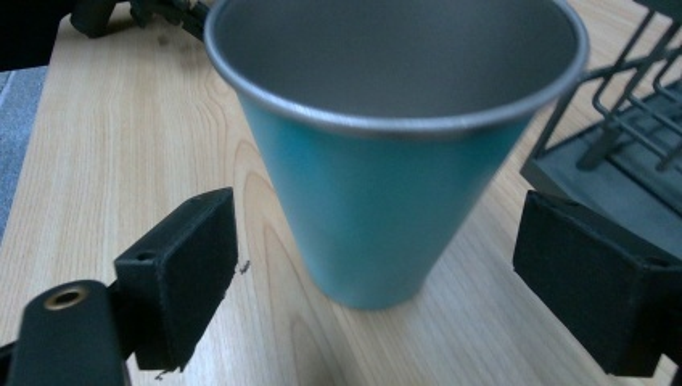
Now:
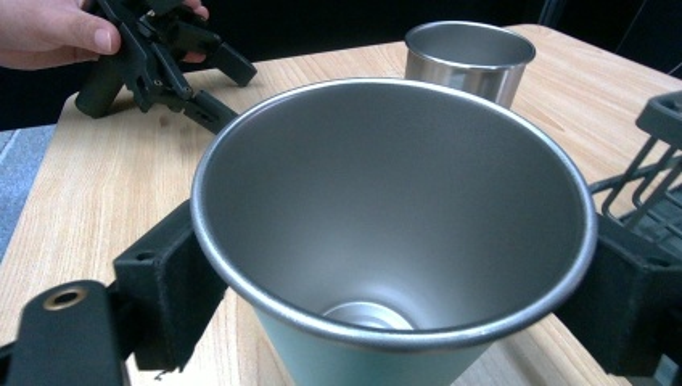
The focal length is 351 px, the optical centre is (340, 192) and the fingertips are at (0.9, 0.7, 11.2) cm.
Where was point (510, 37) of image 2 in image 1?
out of view
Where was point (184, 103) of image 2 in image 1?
[182, 15]
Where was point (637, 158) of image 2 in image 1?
[627, 45]
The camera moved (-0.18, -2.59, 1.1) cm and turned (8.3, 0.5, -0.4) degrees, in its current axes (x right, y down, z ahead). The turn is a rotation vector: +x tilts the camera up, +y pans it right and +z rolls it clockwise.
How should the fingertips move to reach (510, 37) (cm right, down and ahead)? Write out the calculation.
Match in image 1: out of view, so can't triangulate
Estimated depth ≈ 22.9 cm
Right of the camera = (x − centre x) × depth ÷ focal length = (510 − 340) × 22.9 ÷ 351 = 11.1 cm
Down from the camera = (y − centre y) × depth ÷ focal length = (37 − 192) × 22.9 ÷ 351 = -10.1 cm
Offset = (right, down, depth) − fingertips = (11.1, -10.1, 22.9) − (0.9, 0.7, 11.2) = (10.2, -10.8, 11.7) cm
Would closing now pinch that exact spot? no
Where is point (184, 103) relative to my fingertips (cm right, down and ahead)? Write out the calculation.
Match in image 1: (182, 15)
Lens distortion: small
Without the rotation = (182, 15) rotated by (-8.3, -0.5, 0.4) degrees = (189, 73)
Parallax in y = 73 − 103 = -30 px
Pixels from centre = 73 − 192 = -119 px
Depth = (focal length × move down − pixels from centre × move ahead) ÷ parallax = (351 × (-2.59) − (-119) × 1.1) ÷ (-30) = (-909.09 − (-130.9)) ÷ (-30) = -778.19 ÷ (-30) = 25.9 cm
Right of the camera = (x − centre x) × depth ÷ focal length = (184 − 340) × 25.9 ÷ 351 = -11.5 cm
Down from the camera = (y − centre y) × depth ÷ focal length = (103 − 192) × 25.9 ÷ 351 = -6.6 cm
Offset = (right, down, depth) − fingertips = (-11.5, -6.6, 25.9) − (0.9, 0.7, 11.2) = (-12.4, -7.3, 14.7) cm
Would closing now pinch that exact spot? no
